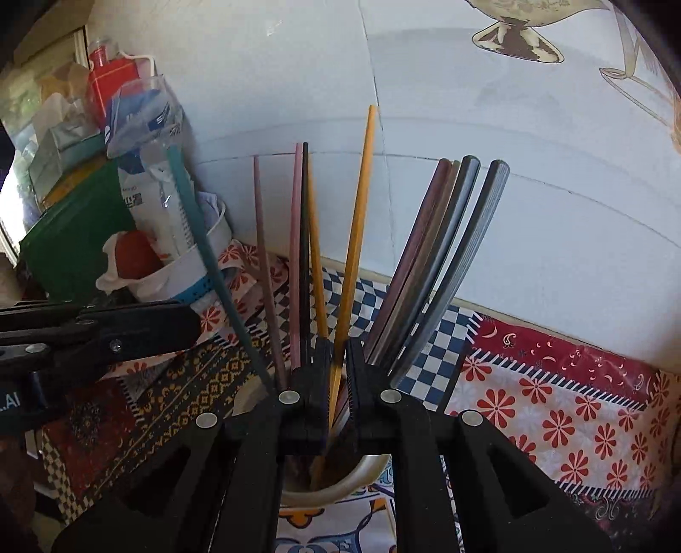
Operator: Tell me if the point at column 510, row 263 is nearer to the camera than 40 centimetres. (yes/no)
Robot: Yes.
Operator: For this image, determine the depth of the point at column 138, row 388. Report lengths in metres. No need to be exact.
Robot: Estimated at 0.26 metres.
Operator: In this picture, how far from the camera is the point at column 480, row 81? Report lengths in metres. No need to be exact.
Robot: It's 0.10 metres away.
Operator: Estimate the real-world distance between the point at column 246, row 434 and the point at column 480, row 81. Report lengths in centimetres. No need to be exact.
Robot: My estimate is 20 centimetres.
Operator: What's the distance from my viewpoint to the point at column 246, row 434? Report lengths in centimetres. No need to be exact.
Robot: Roughly 6 centimetres.
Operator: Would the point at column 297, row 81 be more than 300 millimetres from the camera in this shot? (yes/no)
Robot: No.
